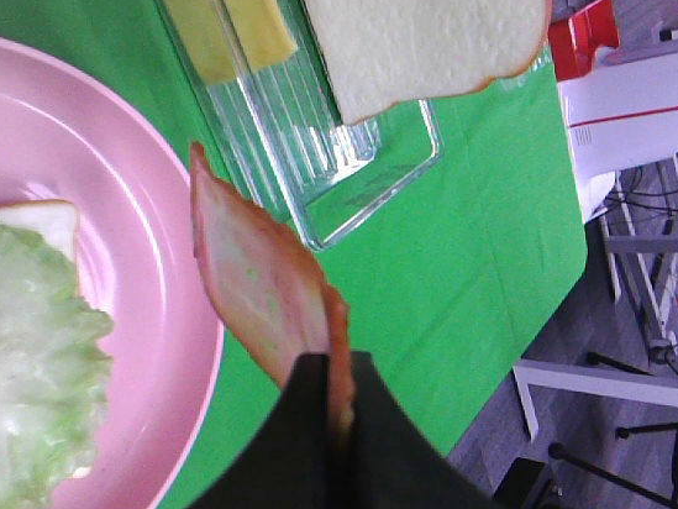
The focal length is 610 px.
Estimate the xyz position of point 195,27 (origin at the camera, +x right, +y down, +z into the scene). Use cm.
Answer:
(-6.8, -10.8, 28.9)

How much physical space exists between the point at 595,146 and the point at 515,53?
5.301 ft

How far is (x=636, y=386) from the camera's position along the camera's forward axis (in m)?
1.75

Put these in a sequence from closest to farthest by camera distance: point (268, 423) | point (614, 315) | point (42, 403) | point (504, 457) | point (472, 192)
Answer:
point (268, 423) < point (42, 403) < point (472, 192) < point (504, 457) < point (614, 315)

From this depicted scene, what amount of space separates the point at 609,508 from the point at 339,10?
8.610 ft

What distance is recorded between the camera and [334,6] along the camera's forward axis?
35.2 cm

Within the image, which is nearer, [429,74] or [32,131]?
[32,131]

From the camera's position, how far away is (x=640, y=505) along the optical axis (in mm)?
2707

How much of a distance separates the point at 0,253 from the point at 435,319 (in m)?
0.32

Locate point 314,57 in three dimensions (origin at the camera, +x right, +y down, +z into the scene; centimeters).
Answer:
(-1.5, -12.1, 37.2)

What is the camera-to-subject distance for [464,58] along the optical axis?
1.092ft

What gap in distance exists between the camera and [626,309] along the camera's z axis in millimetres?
2917

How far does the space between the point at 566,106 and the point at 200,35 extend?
1.72 metres

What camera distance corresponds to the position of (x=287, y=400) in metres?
0.10

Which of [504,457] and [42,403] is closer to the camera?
[42,403]

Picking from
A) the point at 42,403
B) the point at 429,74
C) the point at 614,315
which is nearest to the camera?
the point at 42,403

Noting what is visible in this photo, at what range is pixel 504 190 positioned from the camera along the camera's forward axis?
55.0 cm

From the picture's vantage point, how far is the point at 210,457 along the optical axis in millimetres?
308

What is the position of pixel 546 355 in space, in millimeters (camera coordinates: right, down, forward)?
(763, 370, 2282)

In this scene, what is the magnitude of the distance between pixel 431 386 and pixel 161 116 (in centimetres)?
28.1

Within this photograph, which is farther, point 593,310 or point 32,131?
point 593,310

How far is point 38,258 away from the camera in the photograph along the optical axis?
0.731 feet

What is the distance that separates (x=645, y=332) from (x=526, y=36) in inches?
125.71
